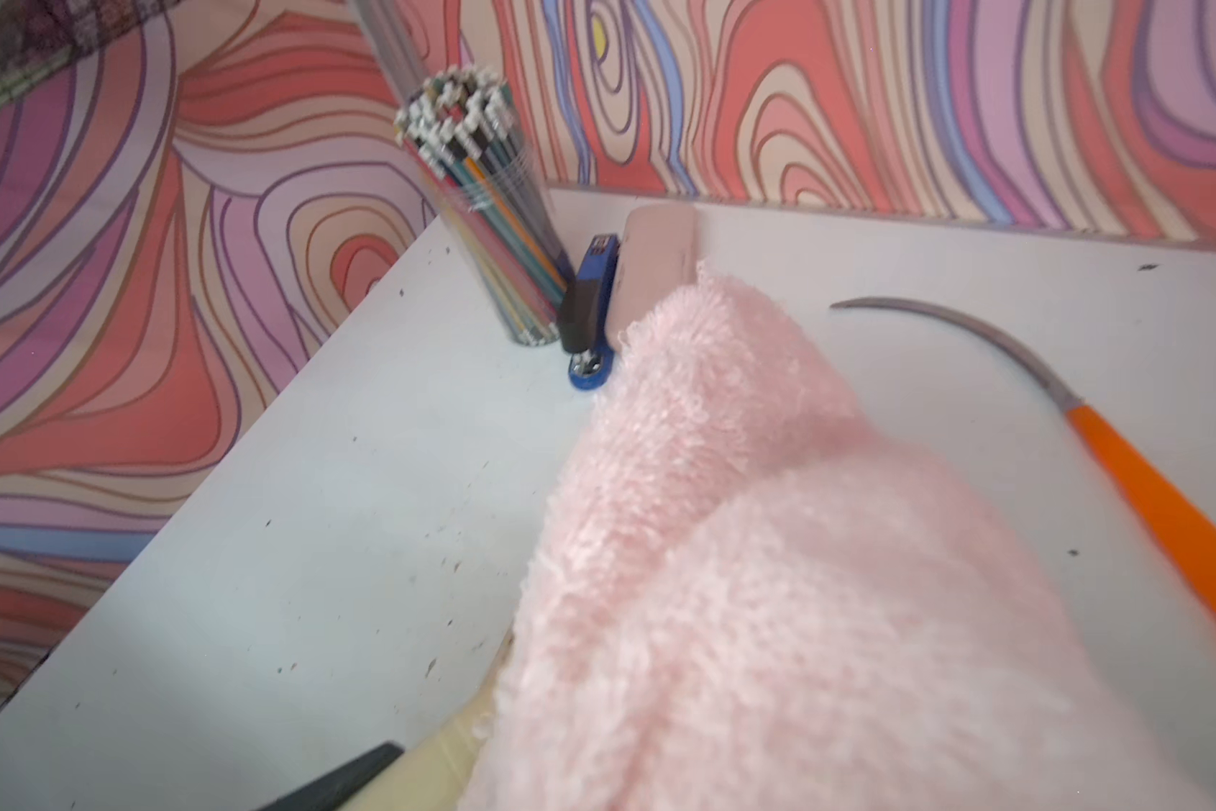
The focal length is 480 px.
- Swinging the camera right or left would put the pink rag closer to the centre of view. Which is it?
A. left
B. right
- B
- To set a sponge in the same half of the image as the pink rag, should the robot put it in the left or right half?
A. right
B. left
- A
